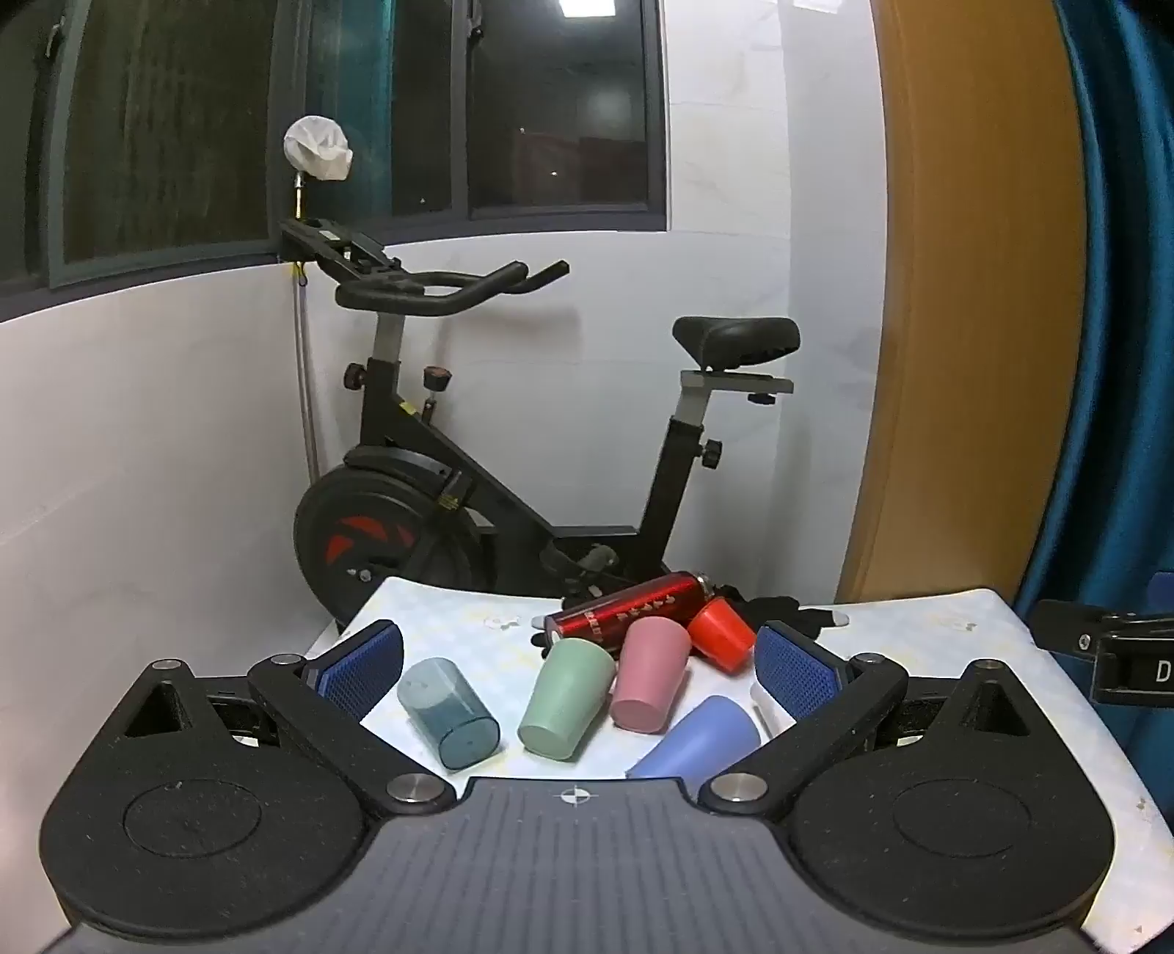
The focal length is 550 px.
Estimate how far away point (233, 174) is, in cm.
101.5
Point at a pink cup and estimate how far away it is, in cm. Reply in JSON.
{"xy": [654, 654], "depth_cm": 50.4}
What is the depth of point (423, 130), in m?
1.115
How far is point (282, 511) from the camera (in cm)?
123.2
